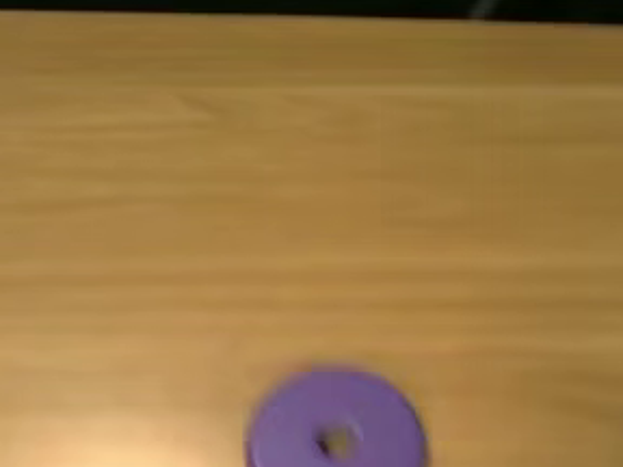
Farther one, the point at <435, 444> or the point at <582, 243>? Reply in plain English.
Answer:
The point at <582, 243> is farther.
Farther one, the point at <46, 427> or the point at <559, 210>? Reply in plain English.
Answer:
The point at <559, 210> is farther.
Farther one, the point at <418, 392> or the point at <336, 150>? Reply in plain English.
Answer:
The point at <336, 150> is farther.
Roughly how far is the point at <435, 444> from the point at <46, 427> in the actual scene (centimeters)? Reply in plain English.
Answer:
They're about 17.5 cm apart.
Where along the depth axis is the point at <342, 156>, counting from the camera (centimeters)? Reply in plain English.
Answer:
48.2 cm.
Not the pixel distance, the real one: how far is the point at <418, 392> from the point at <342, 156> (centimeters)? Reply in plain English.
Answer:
That's roughly 15.3 cm.
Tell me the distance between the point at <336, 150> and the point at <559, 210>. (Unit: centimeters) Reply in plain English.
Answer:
~12.7 cm
